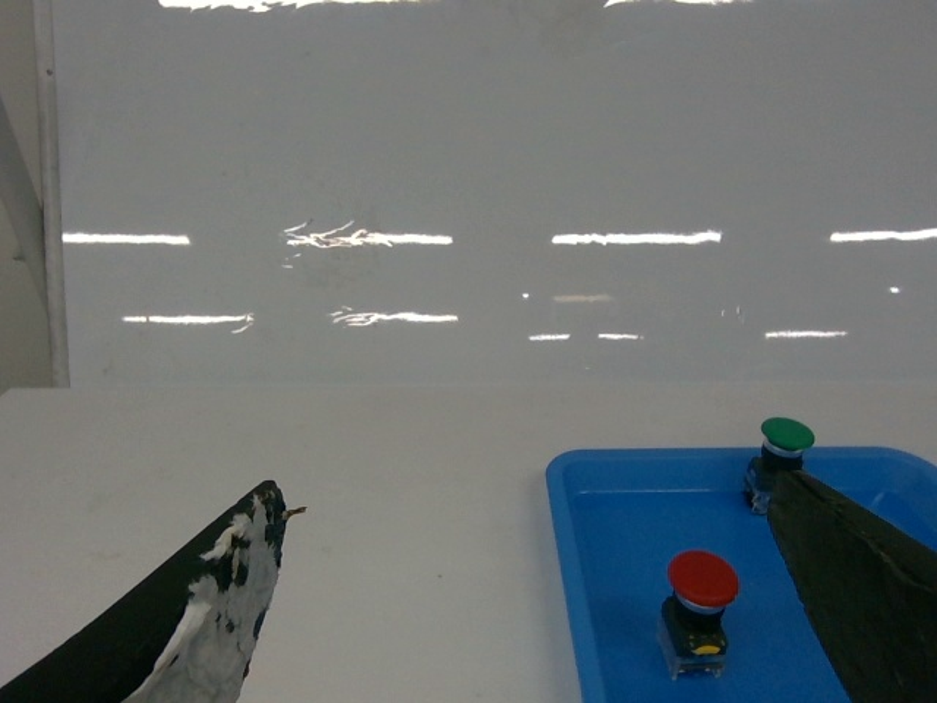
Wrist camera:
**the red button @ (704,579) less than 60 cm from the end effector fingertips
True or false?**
True.

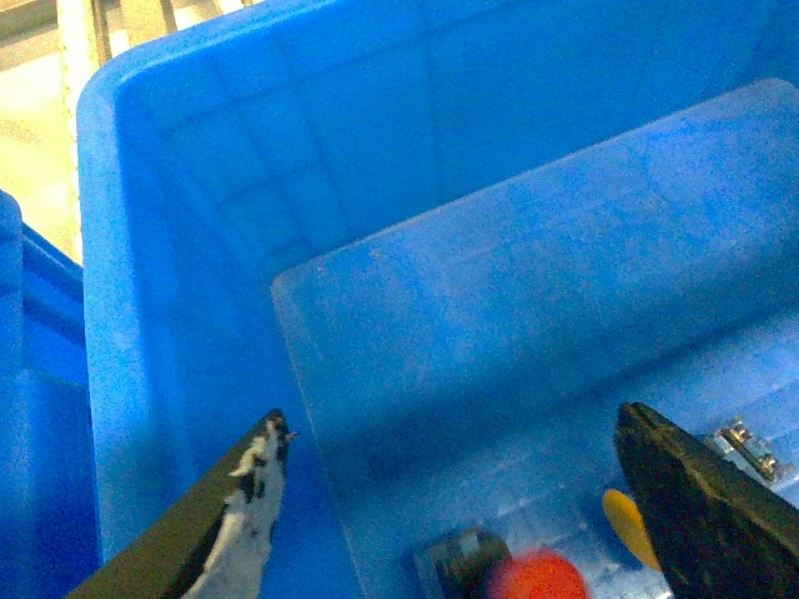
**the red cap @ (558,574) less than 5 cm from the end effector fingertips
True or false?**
False.

